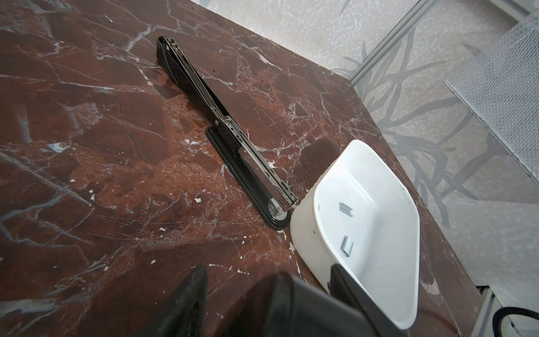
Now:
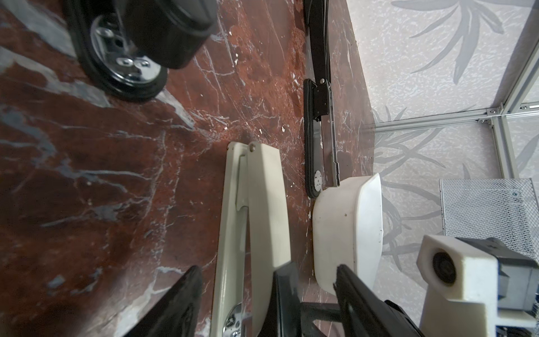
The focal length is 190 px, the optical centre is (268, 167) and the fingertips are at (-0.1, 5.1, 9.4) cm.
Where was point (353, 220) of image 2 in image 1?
[320, 235]
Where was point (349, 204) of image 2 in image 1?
[312, 219]
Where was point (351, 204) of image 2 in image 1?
[313, 217]
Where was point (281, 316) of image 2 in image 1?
out of view
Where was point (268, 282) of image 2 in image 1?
out of view
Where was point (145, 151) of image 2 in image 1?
out of view
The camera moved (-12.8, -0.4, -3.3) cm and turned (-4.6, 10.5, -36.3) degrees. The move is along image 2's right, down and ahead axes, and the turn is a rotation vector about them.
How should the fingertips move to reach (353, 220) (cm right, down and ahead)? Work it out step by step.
Match in image 1: (320, 235)
Lens distortion: small
Corrected for the turn = (320, 235) rotated by (4.6, -10.5, 36.3) degrees = (242, 225)
Parallax in x = 242 - 353 = -111 px
Pixels from centre = 242 - 268 = -26 px
Depth = (focal length * move right - pixels from centre * move ahead) / parallax = (190 * (-12.8) - (-26) * (-3.3)) / (-111) = (-2432 - 85.8) / (-111) = -2517.8 / (-111) = 22.7 cm
Right of the camera ≈ 10.2 cm
Down from the camera ≈ 5.9 cm
Offset = (right, down, depth) - fingertips = (10.2, 5.9, 22.7) - (-0.1, 5.1, 9.4) = (10.3, 0.8, 13.3) cm
Would closing now pinch that exact spot? no
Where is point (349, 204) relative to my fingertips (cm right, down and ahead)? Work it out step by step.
Match in image 1: (312, 219)
Lens distortion: small
Corrected for the turn = (312, 219) rotated by (4.6, -10.5, 36.3) degrees = (245, 208)
Parallax in x = 245 - 349 = -104 px
Pixels from centre = 245 - 268 = -23 px
Depth = (focal length * move right - pixels from centre * move ahead) / parallax = (190 * (-12.8) - (-23) * (-3.3)) / (-104) = (-2432 - 75.9) / (-104) = -2507.9 / (-104) = 24.1 cm
Right of the camera ≈ 10.3 cm
Down from the camera ≈ 4.4 cm
Offset = (right, down, depth) - fingertips = (10.3, 4.4, 24.1) - (-0.1, 5.1, 9.4) = (10.4, -0.7, 14.7) cm
Would closing now pinch that exact spot? no
